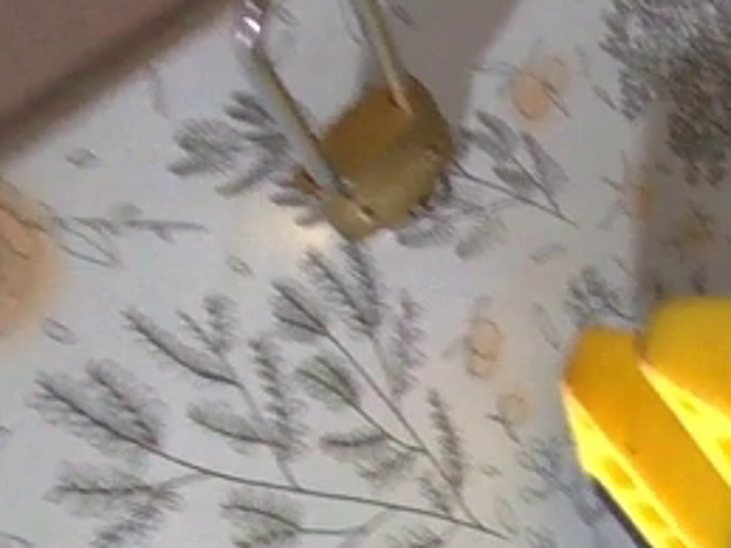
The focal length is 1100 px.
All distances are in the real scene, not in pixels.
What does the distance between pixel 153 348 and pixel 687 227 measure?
169 millimetres

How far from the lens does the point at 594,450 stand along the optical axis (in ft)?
0.794

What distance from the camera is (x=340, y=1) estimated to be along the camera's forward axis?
232 millimetres

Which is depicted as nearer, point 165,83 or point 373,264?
point 165,83

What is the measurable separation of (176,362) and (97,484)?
0.026m

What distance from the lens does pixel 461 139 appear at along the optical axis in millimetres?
254

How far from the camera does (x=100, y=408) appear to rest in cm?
20.0

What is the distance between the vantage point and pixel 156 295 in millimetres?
207

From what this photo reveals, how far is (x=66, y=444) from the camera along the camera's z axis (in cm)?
19.6

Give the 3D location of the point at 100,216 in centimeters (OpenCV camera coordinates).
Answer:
(-4.6, -1.0, 20.0)

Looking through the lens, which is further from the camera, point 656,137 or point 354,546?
point 656,137

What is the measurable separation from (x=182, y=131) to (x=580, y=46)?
0.382 feet

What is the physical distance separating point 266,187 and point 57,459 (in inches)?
2.54

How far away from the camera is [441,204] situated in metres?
0.250

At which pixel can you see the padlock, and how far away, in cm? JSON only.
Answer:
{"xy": [382, 162], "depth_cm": 22.0}

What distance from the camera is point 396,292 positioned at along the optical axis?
0.794 ft

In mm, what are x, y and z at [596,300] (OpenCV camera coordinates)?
(61, 7, 285)

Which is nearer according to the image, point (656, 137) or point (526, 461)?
point (526, 461)
